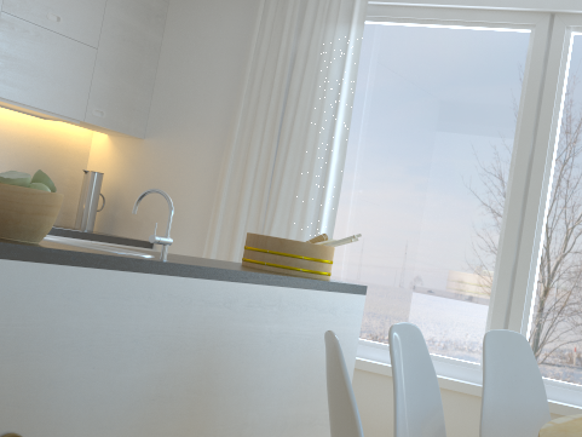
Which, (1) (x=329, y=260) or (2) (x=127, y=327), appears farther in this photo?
(1) (x=329, y=260)

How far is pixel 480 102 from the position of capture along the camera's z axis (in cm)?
564

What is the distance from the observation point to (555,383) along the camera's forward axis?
532cm

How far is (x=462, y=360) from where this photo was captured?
5550 mm

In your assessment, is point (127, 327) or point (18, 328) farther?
point (127, 327)

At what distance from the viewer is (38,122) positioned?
20.2 feet

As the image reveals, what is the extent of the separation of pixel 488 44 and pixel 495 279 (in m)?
1.23

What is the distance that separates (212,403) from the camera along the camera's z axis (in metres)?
3.56

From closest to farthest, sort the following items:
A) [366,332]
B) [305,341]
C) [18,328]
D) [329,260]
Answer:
[18,328], [305,341], [329,260], [366,332]

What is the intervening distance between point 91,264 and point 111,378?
0.36 m

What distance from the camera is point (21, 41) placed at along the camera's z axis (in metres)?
5.36

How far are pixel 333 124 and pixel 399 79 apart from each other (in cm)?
44

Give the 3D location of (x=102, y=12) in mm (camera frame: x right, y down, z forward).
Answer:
(-1058, -1152, 5910)

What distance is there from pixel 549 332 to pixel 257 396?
6.80 feet

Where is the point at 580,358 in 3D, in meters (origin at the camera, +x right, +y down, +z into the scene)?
(1.40, 0.68, 5.30)

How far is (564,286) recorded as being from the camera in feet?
17.6

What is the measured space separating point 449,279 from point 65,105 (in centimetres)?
224

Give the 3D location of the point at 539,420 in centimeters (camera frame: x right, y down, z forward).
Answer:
(86, 70, 381)

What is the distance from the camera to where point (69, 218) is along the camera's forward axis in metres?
6.54

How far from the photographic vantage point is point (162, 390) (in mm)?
3278

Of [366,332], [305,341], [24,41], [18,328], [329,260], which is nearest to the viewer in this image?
[18,328]

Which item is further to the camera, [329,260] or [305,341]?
[329,260]

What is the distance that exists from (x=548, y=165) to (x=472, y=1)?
0.95 metres
